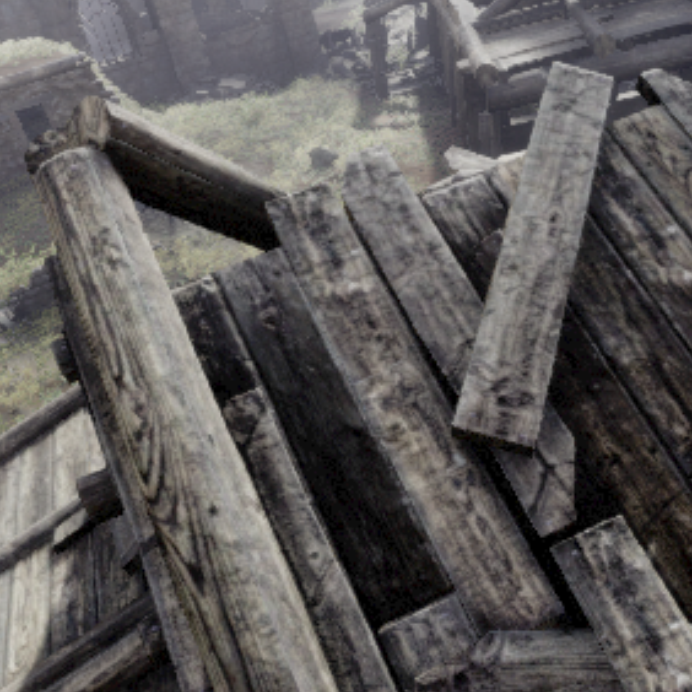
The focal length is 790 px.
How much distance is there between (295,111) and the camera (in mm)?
26202

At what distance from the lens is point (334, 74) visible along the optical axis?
3205 centimetres

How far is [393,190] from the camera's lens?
436cm

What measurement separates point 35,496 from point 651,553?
6528 millimetres

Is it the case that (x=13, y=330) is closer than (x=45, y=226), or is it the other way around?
(x=13, y=330)

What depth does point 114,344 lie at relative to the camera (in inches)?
144

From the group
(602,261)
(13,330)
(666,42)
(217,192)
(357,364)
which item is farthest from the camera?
(13,330)

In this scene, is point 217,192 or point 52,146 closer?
point 52,146

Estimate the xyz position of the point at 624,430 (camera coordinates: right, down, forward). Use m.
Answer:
(1.32, 0.41, 3.65)

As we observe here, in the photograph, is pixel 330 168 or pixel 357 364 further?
pixel 330 168

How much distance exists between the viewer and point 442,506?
137 inches

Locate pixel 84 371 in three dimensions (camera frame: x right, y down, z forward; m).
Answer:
(-1.26, 0.13, 3.85)

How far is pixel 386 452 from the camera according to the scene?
3.63m

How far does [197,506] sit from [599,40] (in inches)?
558

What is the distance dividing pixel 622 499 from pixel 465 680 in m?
1.09

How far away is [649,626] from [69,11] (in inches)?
1181

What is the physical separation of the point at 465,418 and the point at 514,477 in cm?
34

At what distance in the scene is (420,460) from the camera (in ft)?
11.8

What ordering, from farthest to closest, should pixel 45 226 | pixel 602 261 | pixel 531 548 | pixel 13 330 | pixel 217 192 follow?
pixel 45 226 > pixel 13 330 > pixel 217 192 > pixel 602 261 > pixel 531 548

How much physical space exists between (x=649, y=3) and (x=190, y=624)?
16552mm

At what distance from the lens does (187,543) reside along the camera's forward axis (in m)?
3.22

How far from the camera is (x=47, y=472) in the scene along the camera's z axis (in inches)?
328

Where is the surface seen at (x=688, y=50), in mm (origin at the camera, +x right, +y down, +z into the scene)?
(6388, -5465, 14742)
